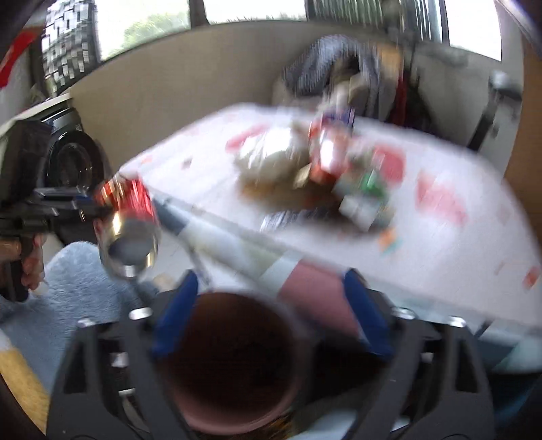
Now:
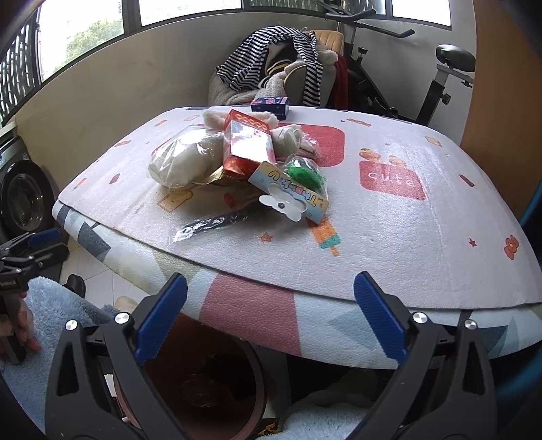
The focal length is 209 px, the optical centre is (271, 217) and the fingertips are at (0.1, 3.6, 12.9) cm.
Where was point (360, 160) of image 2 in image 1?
[418, 181]
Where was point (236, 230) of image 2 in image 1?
[314, 228]
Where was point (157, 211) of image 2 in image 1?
[238, 200]
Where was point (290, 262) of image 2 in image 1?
[359, 260]
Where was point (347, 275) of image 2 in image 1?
[402, 277]
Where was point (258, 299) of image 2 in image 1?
[330, 286]
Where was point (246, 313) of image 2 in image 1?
[319, 297]
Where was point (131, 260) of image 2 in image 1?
[210, 240]
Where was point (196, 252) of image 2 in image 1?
[281, 241]
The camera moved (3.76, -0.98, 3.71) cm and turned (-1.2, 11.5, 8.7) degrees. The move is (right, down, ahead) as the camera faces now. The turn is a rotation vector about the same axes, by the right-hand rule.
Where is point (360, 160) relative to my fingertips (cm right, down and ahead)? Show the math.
Match in image 1: (418, 181)
Lens distortion: too large to triangulate
Depth: about 28.4 cm
Right of the camera: about 13.3 cm
Down from the camera: about -8.5 cm
From the fingertips = (right, down, depth) - fingertips = (13.3, -8.5, 28.4) - (0.1, 3.6, 12.9) = (13.2, -12.1, 15.5) cm
Between the fingers? no
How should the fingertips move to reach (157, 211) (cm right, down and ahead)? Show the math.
Match in image 1: (238, 200)
Lens distortion: too large to triangulate
Depth: about 23.4 cm
Right of the camera: about -14.3 cm
Down from the camera: about -0.7 cm
From the fingertips = (right, down, depth) - fingertips = (-14.3, -0.7, 23.4) - (0.1, 3.6, 12.9) = (-14.4, -4.3, 10.5) cm
Between the fingers? no
